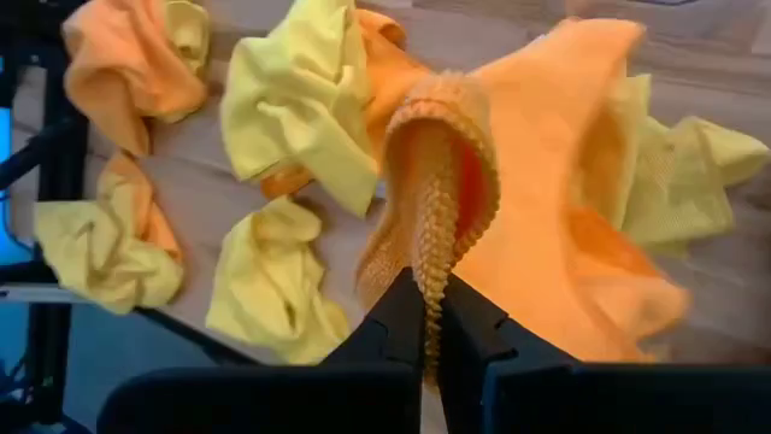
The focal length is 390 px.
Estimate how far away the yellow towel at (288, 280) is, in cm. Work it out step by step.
Actual size ≈ 15.5 cm
Endpoints: (261, 343), (316, 218)
Size in the image = √((316 − 261)² + (343 − 218)²) = 137 px
Depth = focal length × actual size ÷ size in the image = 390 × 15.5 ÷ 137 = 44.1 cm
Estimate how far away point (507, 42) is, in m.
0.366
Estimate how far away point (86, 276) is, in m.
0.495
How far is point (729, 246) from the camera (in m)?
0.320
